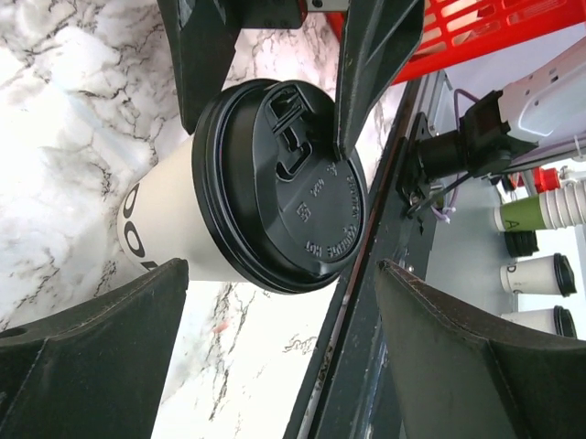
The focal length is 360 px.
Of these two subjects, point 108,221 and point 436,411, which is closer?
point 436,411

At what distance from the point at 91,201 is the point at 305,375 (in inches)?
8.02

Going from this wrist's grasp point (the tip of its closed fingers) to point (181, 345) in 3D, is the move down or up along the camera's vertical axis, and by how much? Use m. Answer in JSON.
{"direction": "down", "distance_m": 0.054}

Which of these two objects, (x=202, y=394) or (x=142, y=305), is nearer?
(x=142, y=305)

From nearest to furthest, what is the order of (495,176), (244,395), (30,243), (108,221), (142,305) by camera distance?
(142,305)
(30,243)
(108,221)
(244,395)
(495,176)

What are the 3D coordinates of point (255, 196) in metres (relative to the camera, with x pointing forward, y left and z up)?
(0.115, 0.013, 0.009)

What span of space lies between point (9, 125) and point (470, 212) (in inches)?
28.05

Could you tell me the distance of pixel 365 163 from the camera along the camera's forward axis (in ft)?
1.40

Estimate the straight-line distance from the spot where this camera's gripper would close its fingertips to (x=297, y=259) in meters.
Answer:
0.03

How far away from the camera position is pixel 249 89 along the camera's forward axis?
134 mm

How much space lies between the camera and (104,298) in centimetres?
10.1

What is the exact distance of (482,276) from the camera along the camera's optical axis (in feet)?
2.26

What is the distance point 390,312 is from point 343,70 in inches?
3.73

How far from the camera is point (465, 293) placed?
0.59 m

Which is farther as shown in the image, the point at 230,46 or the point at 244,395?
the point at 244,395

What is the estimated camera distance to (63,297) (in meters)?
0.17

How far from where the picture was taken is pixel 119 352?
93 millimetres

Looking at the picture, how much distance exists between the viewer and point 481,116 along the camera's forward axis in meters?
0.45

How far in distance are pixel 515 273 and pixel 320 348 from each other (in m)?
0.64

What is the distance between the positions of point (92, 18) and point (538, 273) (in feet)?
2.74

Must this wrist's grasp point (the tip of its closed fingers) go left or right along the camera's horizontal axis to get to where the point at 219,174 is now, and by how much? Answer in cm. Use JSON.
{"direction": "left", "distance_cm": 1.9}

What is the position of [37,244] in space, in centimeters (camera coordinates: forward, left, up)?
(17.0, 12.3, -1.0)

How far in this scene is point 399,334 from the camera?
0.12 metres

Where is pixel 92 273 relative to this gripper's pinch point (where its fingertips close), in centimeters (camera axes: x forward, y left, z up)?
(3.6, 9.9, -0.7)

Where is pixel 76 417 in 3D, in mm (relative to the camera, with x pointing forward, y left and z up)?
(76, 47, -41)

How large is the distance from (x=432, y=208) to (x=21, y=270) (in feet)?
1.67

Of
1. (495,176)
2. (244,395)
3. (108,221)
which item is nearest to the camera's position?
(108,221)
